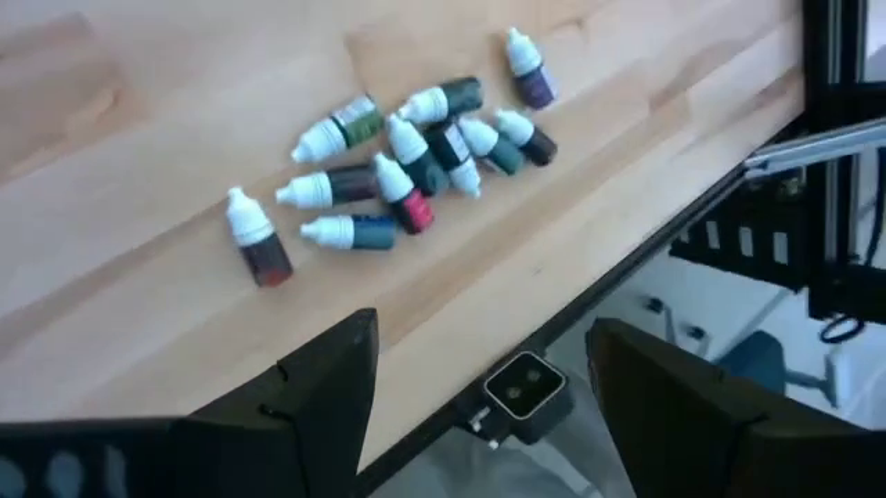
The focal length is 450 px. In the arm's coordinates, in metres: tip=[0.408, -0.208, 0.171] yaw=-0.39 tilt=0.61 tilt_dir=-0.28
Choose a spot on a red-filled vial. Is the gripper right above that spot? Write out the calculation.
Red-filled vial: at (256, 240)
Going straight down, the gripper lands at: (304, 225)
Error right in the image ≈ -0.024 m
Error up in the image ≈ -0.003 m
Image right, in the arm's axes = (cos(yaw), sin(yaw)) = (cos(-0.39), sin(-0.39)) = (0.925, -0.380)
Image up, in the arm's axes = (-sin(yaw), cos(yaw)) = (0.380, 0.925)
Move = error right · image right + error up · image up = -0.024 · (0.925, -0.380) + (-0.003) · (0.380, 0.925) = (-0.023, 0.006) m
Target = tip + move = (0.408, -0.208) + (-0.023, 0.006) = (0.385, -0.202) m
Distance to move = √((-0.023)² + 0.006²) = 0.024 m
Lined up (within 0.02 m)? 0.024 ≥ 0.02, so no
